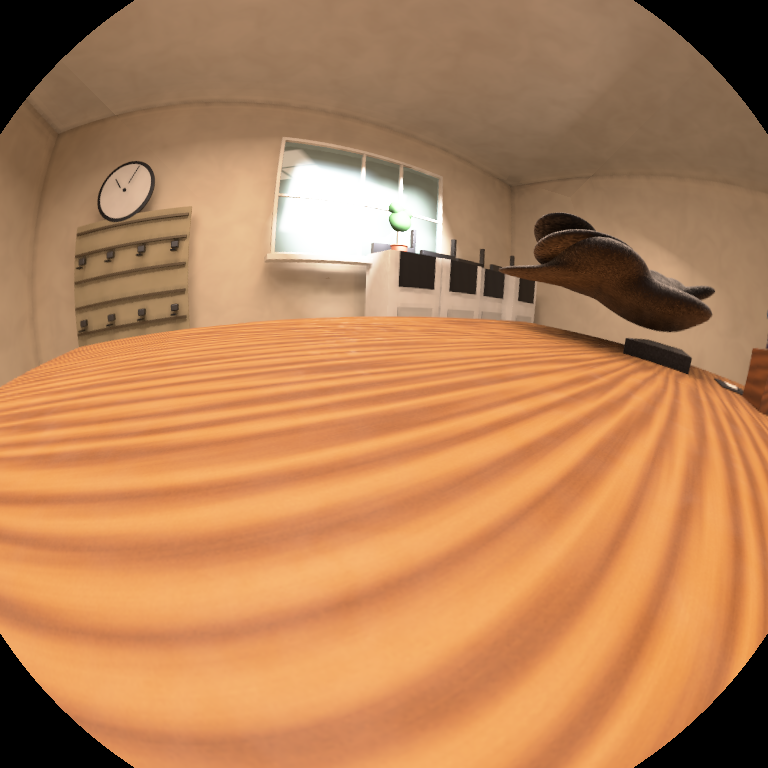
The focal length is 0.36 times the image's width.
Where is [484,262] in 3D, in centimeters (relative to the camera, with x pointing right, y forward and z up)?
(149.0, 363.6, 180.1)

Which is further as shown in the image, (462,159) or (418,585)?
(462,159)

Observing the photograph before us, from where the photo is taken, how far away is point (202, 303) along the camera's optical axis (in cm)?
204.7

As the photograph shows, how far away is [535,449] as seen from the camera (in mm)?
167

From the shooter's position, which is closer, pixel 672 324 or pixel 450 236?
pixel 672 324

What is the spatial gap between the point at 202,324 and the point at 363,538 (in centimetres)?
266.3

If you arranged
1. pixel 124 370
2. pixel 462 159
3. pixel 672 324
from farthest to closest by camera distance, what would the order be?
pixel 462 159, pixel 672 324, pixel 124 370

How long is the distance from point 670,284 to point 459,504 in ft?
4.89

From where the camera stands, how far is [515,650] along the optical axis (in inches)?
1.93

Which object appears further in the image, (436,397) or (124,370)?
(124,370)

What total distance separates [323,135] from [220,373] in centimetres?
313.2

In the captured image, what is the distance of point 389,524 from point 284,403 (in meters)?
0.16

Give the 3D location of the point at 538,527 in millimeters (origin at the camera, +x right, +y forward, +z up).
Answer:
(71, 101, -66)

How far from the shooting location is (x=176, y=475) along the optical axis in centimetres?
11.9

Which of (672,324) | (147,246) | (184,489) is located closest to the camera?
(184,489)

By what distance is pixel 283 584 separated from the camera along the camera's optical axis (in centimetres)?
7.4

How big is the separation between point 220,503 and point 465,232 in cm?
403.4

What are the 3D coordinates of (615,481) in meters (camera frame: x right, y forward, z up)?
(0.146, 0.123, -0.062)

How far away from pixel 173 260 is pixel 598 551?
8.835ft

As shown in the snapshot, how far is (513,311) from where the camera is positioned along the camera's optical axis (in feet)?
10.10

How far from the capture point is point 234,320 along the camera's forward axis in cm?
225.6

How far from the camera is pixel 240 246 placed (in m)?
2.07

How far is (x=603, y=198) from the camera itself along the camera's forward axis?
2.28m
